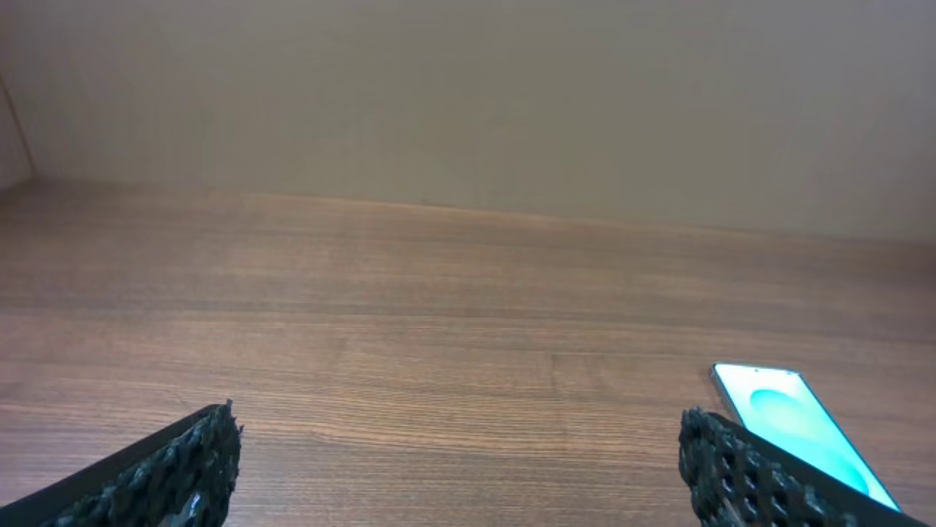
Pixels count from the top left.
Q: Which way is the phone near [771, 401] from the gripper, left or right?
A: Right
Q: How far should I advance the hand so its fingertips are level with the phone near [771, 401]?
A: 19.7 cm
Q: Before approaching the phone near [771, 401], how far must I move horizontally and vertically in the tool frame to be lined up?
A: 22.4 cm right, 17.1 cm down
